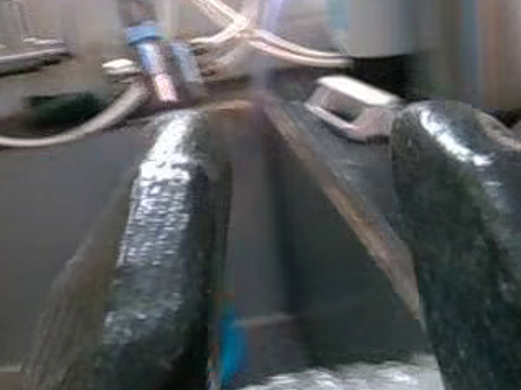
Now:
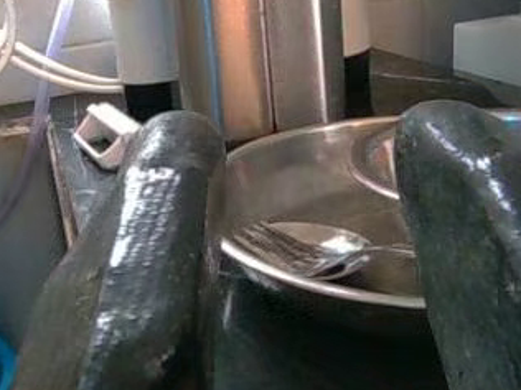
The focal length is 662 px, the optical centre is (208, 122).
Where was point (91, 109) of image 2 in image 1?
[325, 81]
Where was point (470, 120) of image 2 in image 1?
on the gripper
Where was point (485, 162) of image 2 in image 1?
on the gripper
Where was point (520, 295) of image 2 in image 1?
on the gripper
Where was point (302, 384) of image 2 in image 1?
out of view
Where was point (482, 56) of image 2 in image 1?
out of view
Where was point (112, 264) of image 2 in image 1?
on the gripper
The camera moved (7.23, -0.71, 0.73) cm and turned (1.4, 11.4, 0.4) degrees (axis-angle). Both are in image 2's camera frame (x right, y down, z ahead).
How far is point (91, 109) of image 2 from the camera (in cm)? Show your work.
Match in image 1: (325, 81)
Lens distortion: small
With the camera's turn undone = (325, 81) rotated by (-1.4, -11.4, -0.4) degrees = (192, 97)
Shift in x = 192 - 91 = 101 px
Pixels from centre = 192 - 208 = -16 px
Depth = (focal length · move right - pixels from centre · move ahead) / shift = (662 · 7.23 - (-16) · 0.73) / 101 = (4786.26 - (-11.68)) / 101 = 4797.94 / 101 = 47.5 cm
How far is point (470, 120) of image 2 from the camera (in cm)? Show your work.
Match in image 1: it moves with the camera, so can't triangulate
Depth ≈ 8.3 cm
